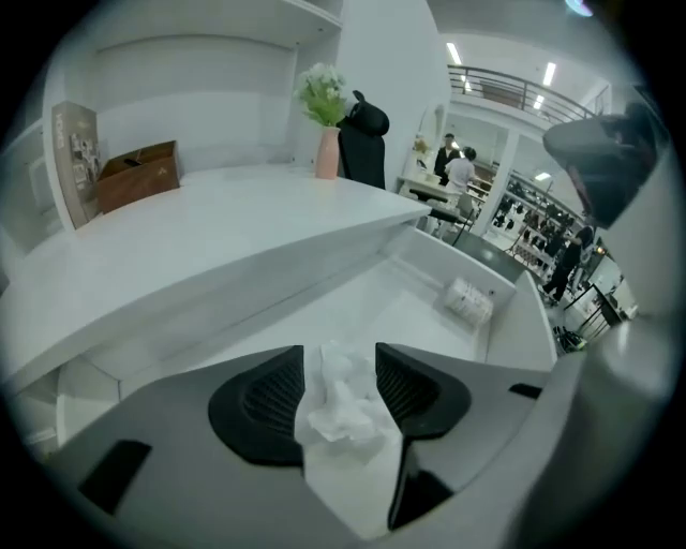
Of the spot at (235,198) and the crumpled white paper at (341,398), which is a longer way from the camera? spot at (235,198)
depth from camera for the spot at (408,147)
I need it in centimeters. 109.6
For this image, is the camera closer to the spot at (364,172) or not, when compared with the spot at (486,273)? no
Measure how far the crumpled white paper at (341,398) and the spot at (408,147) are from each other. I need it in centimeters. 161.3
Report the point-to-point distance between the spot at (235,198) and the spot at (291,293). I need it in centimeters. 15.5
